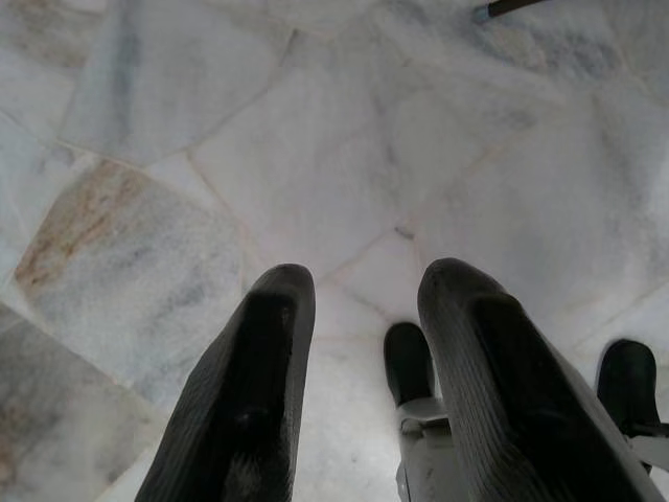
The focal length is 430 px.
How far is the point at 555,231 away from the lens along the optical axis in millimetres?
663

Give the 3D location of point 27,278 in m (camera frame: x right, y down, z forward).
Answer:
(-0.540, 0.045, 0.732)

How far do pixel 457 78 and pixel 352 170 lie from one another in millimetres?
227

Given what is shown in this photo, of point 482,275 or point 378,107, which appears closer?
point 482,275

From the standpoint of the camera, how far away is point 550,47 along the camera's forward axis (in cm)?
68.7

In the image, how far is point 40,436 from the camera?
2.335ft

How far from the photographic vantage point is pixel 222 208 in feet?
2.317

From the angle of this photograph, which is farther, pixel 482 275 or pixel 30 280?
pixel 30 280

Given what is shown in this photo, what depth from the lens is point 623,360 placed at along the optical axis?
633mm

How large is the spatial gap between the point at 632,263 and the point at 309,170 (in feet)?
1.715

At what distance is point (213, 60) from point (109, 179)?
272mm

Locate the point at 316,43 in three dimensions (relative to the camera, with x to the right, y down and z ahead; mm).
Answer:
(-40, -352, 713)

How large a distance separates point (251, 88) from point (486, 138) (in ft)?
1.304

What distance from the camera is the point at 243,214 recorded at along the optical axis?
0.703m

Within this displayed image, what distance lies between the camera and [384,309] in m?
0.673

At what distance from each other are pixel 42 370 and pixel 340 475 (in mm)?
529

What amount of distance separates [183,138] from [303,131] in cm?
20.6

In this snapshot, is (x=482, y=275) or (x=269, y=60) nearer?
(x=482, y=275)

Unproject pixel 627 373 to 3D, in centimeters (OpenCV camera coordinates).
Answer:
(42.5, 17.9, 62.8)

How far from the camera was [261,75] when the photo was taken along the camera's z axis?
28.21 inches

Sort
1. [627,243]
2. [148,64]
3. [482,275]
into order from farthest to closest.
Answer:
[148,64]
[627,243]
[482,275]

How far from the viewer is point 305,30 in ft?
2.350

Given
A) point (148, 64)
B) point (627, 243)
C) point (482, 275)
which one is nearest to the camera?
point (482, 275)
